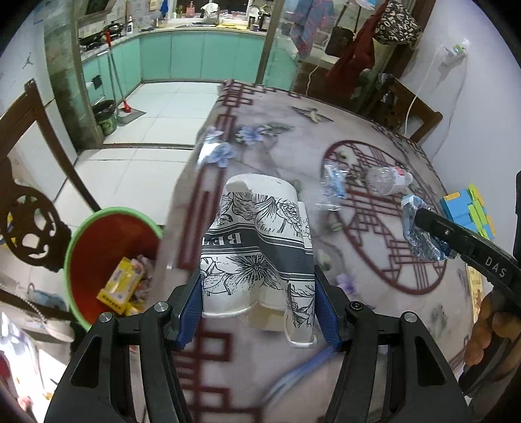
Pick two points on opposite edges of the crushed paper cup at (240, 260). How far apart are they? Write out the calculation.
True size: about 5.7 cm
Edges: (200, 262), (313, 259)
Size in pixels = sqrt((313 - 200)^2 + (262 - 259)^2) = 113 px
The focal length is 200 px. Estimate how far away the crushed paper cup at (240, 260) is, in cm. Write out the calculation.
Depth = focal length * true size / size in pixels = 200 * 5.7 / 113 = 10.1 cm
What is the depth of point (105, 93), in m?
1.219
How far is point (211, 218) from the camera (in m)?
0.272
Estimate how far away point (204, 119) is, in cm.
160.1
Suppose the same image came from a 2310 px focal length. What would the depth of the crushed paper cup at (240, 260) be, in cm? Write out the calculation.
Depth = focal length * true size / size in pixels = 2310 * 5.7 / 113 = 116.5 cm
